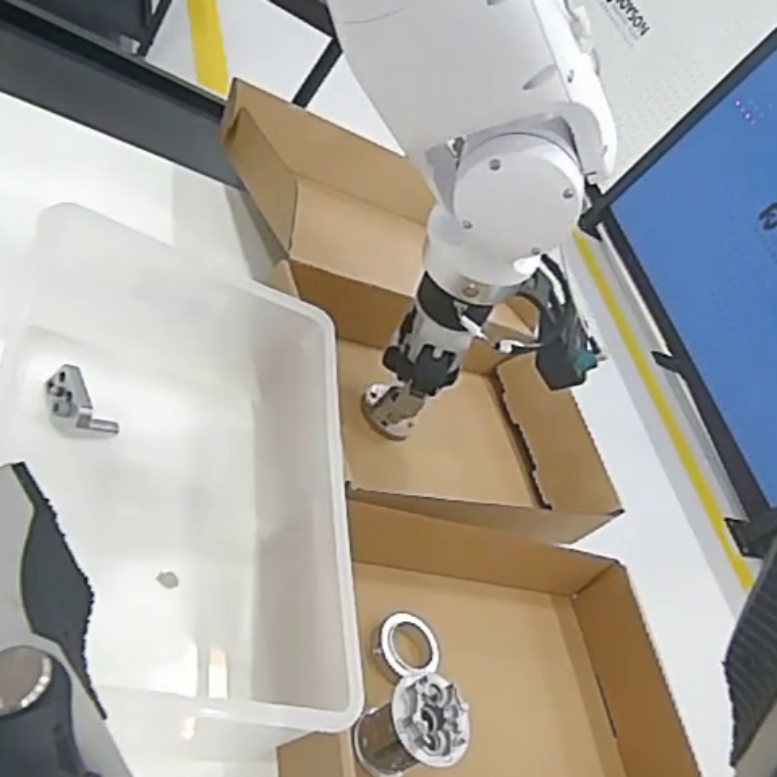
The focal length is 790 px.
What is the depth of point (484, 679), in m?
0.578
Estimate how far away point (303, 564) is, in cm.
47.6
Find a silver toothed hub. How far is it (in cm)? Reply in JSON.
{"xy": [420, 724], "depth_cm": 45.5}
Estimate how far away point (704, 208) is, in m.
3.415
